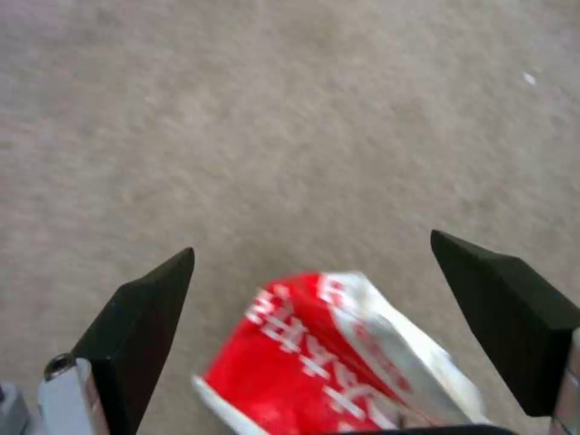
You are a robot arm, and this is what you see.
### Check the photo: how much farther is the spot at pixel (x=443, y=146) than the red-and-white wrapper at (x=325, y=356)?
about 97 mm

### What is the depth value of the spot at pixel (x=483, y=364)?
about 190 mm

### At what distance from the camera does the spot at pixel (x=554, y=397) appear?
about 74 mm

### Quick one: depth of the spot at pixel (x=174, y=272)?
about 108 mm

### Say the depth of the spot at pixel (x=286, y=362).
about 161 mm

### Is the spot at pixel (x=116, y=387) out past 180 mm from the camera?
no

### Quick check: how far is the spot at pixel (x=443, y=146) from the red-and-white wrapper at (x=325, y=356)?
about 181 mm

